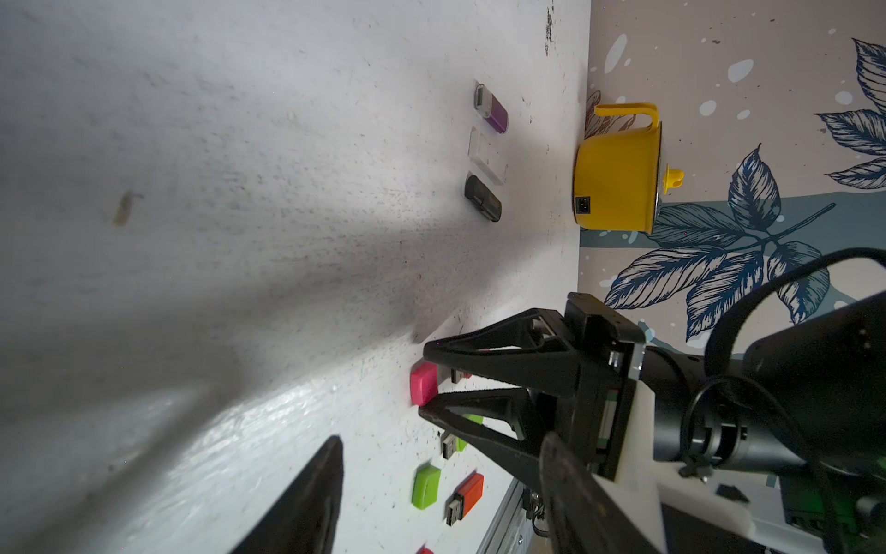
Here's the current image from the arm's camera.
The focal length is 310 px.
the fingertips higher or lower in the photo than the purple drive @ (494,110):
lower
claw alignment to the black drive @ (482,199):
3.1 cm to the right, 2.8 cm up
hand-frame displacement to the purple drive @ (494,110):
4.1 cm to the right, 8.3 cm up, 20.3 cm forward
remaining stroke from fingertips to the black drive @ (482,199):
16.5 cm
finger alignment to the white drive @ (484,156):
3.2 cm to the right, 5.5 cm up
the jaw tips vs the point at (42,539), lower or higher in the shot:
higher
